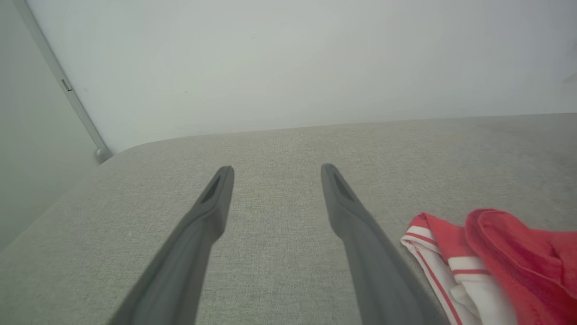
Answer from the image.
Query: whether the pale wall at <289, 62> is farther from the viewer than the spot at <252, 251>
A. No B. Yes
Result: B
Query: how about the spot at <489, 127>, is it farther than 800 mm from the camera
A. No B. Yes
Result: A
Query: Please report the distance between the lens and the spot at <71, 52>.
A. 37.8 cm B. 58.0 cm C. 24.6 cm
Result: B
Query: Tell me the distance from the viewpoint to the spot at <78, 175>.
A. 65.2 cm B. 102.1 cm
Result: A
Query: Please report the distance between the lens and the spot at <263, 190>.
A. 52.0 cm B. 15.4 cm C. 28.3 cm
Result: C
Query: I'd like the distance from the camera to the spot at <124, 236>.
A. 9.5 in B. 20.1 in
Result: A
